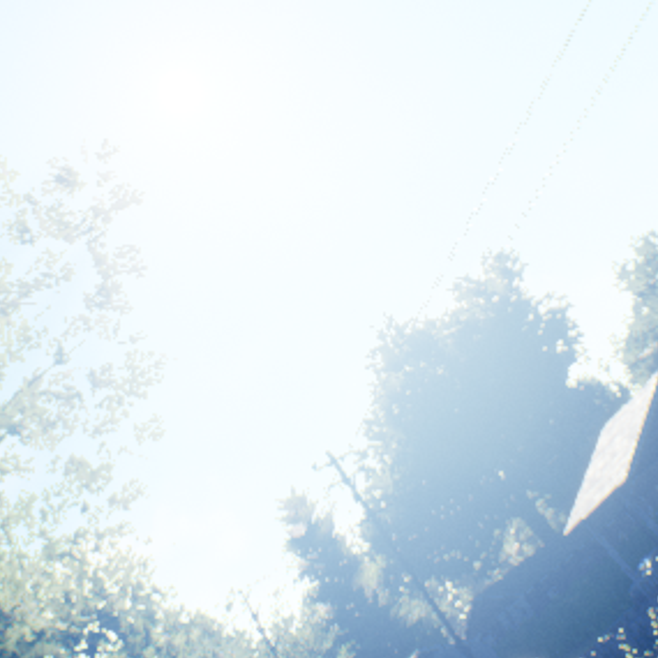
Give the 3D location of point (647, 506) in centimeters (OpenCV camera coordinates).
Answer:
(2683, 1427, 6655)

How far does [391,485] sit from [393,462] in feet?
10.7

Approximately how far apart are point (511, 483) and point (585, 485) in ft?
160

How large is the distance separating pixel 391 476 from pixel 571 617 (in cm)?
2417

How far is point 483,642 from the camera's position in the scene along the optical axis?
2168 inches

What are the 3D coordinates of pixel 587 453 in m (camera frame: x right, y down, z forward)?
(24.73, 11.19, 74.63)

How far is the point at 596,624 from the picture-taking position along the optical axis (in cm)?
4793

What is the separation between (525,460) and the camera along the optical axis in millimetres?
73765

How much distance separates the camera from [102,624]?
48.2 meters

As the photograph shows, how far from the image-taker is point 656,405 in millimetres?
24580

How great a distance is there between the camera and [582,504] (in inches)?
1157

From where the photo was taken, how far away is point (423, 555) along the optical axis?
7985cm

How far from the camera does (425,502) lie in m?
77.6

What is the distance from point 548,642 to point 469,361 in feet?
90.0

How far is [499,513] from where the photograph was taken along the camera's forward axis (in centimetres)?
7536

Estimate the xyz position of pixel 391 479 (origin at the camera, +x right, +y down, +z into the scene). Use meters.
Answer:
(6.24, 14.53, 79.29)

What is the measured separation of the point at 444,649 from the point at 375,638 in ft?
60.0
